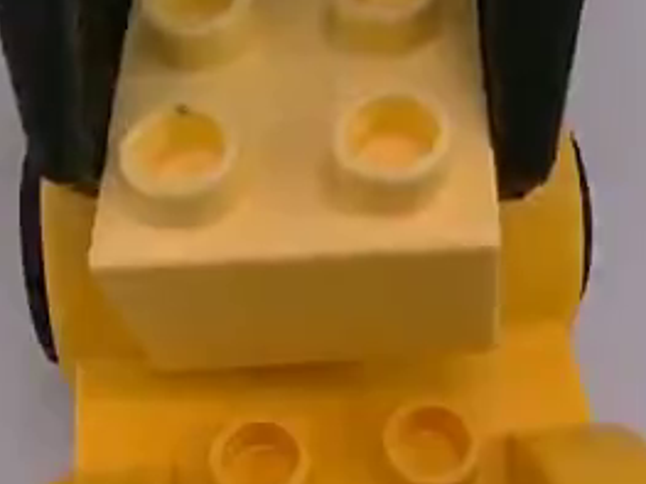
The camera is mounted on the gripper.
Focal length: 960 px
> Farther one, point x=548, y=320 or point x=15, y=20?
From the camera's viewpoint, the farther of point x=548, y=320 and point x=15, y=20 is point x=548, y=320.
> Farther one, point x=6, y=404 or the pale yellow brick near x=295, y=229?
From the camera's viewpoint, the farther of point x=6, y=404 and the pale yellow brick near x=295, y=229 is point x=6, y=404.
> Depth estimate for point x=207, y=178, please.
Measured from the camera, point x=207, y=178 is 7.5cm away.
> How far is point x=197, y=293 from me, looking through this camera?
The range from the camera to point x=197, y=293 is 8.0cm.
